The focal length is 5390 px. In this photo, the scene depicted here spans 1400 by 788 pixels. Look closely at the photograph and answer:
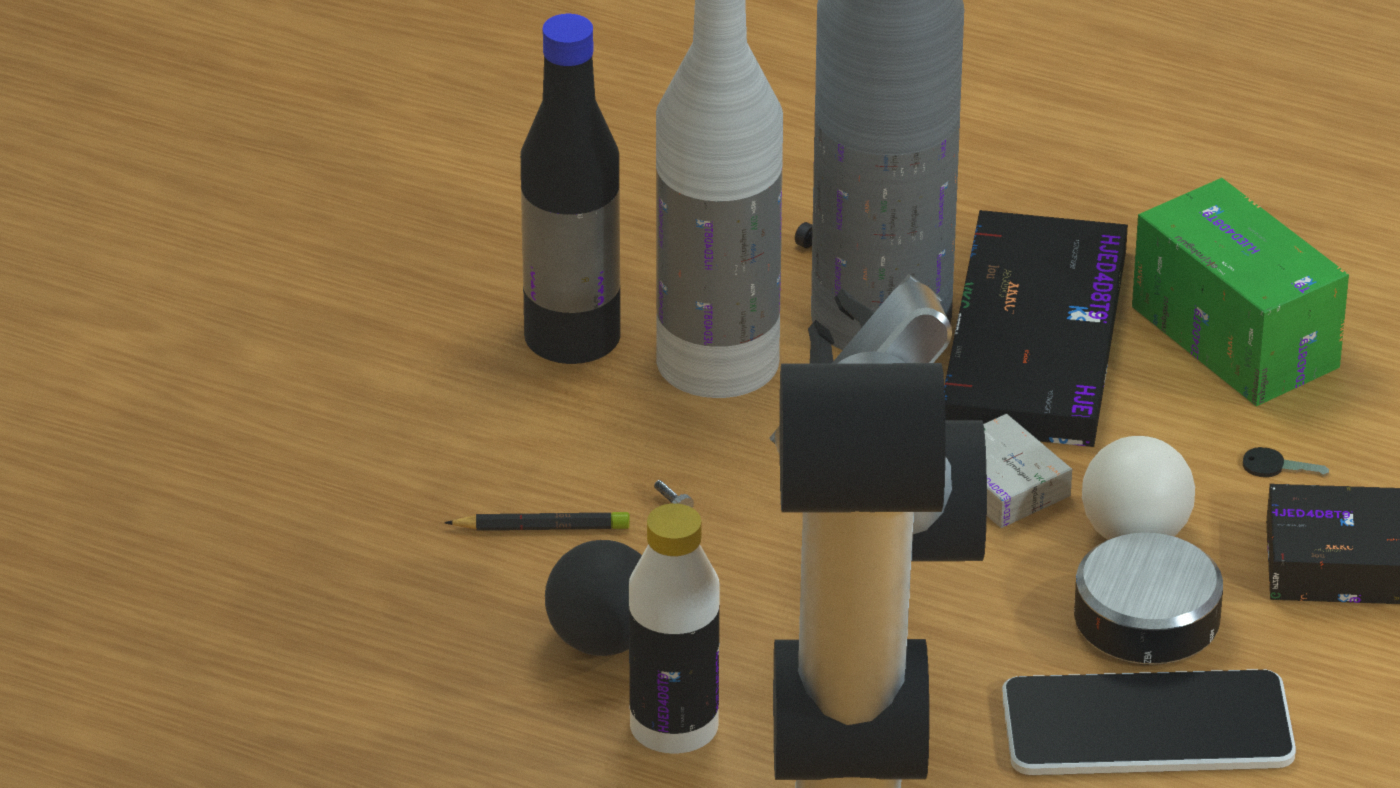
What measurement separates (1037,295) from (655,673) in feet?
1.505

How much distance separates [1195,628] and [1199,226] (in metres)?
0.323

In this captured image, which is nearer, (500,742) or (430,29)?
(500,742)

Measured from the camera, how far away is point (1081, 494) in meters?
3.229

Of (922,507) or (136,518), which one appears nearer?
(922,507)

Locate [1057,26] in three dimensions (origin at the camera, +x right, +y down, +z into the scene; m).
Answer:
(0.239, -0.246, 3.611)

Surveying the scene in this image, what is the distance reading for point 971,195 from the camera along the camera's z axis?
11.361 feet

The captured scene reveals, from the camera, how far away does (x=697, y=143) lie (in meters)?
3.184

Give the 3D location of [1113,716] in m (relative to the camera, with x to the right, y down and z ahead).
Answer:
(0.235, 0.183, 3.062)

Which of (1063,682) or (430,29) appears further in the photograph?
(430,29)

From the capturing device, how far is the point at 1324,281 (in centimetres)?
327.2

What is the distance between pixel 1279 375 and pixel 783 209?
1.170 ft

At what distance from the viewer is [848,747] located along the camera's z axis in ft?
9.368

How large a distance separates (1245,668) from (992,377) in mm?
277

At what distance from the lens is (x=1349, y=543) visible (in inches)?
123.86

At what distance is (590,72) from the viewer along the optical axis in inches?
126.65

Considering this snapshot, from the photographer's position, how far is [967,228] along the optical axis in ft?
11.271

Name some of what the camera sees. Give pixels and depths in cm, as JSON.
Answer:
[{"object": "ball", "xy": [592, 596], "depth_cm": 307.0}]
